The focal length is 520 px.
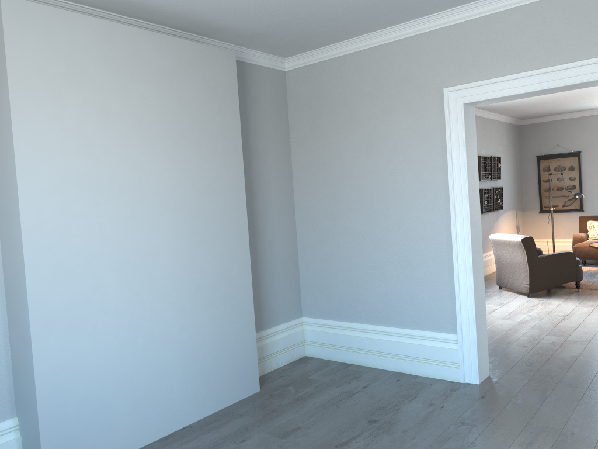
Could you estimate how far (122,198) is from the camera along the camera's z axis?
10.3 feet

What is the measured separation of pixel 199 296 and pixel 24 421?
124cm

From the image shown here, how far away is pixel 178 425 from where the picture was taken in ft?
11.2

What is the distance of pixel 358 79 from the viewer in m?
4.31

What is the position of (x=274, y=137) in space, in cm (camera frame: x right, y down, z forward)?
(-22, -75, 465)

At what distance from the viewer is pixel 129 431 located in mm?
3133

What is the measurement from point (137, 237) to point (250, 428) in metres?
1.43

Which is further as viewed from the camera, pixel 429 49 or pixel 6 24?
pixel 429 49

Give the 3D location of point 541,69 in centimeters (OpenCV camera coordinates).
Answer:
(159, -99, 339)

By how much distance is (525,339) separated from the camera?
16.0 feet

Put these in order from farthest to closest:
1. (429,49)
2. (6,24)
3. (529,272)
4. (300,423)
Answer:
(529,272) → (429,49) → (300,423) → (6,24)

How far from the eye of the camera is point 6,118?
270cm

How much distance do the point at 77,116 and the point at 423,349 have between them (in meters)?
2.98

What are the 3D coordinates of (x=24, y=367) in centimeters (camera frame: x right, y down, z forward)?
(-148, 79, 278)

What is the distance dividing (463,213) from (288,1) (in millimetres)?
1932

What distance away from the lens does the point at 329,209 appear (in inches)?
181

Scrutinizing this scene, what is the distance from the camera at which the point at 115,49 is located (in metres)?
3.13

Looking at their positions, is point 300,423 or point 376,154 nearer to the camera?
point 300,423

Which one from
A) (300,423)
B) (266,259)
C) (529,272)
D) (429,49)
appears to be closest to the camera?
(300,423)

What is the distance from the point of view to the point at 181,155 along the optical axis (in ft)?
11.5

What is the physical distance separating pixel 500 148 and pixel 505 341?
18.1 ft

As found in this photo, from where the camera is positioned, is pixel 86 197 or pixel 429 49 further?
pixel 429 49

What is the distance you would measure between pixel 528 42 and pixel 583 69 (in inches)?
16.0
